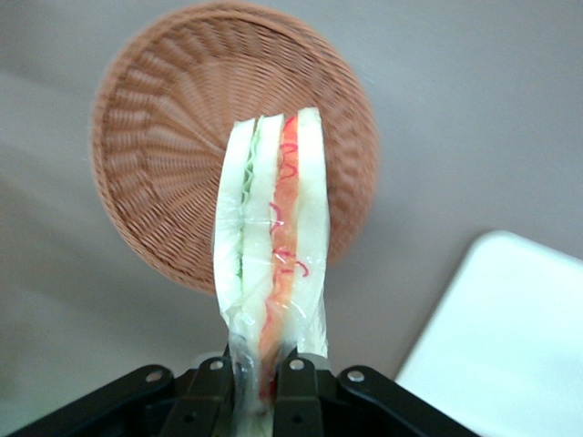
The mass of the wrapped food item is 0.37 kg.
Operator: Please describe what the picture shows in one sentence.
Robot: A black gripper holds a wrapped sandwich in front of a round wicker basket on a grey surface, with a pale, rounded-corner object at the lower right.
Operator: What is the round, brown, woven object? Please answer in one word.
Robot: Basket
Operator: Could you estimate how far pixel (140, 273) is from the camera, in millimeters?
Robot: That's 456mm.
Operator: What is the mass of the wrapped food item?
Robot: The mass of the wrapped food item is 0.37 kg.
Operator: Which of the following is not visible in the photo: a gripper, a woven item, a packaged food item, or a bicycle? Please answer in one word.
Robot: Bicycle
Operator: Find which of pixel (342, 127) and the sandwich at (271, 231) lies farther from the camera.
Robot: Pixel (342, 127) is further away.
